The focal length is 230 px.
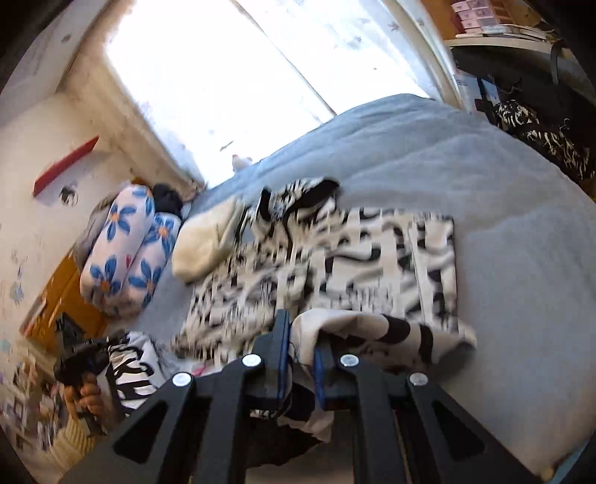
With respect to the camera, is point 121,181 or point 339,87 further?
point 121,181

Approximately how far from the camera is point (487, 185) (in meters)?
0.324

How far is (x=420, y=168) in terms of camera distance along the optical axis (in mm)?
475

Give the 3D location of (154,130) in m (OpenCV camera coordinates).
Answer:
(-1.028, -0.896, 1.196)

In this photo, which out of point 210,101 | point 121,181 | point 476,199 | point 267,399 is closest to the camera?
point 267,399

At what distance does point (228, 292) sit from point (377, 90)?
51.82 inches

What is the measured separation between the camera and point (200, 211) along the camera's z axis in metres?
1.296

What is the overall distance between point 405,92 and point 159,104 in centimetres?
160.9

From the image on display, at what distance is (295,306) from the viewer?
38.7 centimetres

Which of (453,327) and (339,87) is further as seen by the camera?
(339,87)

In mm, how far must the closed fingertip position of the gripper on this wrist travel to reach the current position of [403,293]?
230

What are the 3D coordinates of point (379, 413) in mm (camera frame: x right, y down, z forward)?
(22, 43, 49)

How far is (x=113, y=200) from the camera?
931 millimetres

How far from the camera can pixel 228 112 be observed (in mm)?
1249

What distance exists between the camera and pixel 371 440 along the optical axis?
40 millimetres

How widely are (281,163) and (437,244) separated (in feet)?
2.912

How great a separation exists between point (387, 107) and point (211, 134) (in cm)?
118.4

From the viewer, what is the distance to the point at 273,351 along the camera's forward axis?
8.5 centimetres

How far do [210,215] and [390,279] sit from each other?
0.727 meters

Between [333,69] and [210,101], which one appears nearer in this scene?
[333,69]

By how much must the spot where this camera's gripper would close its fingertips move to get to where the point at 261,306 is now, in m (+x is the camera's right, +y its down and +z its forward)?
(-0.073, 0.060, 0.296)

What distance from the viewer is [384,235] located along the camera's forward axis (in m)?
0.399

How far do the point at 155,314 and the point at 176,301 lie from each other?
15.9 cm

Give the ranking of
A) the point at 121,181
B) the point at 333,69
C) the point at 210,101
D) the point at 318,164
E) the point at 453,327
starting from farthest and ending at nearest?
the point at 121,181
the point at 210,101
the point at 333,69
the point at 318,164
the point at 453,327

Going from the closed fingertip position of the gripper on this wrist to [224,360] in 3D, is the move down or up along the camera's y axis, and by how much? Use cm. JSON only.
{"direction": "down", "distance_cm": 16.5}

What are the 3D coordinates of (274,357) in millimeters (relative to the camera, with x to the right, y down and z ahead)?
(-9, 39, 81)

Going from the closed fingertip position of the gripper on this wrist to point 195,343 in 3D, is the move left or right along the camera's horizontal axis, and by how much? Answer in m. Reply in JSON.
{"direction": "left", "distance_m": 0.242}
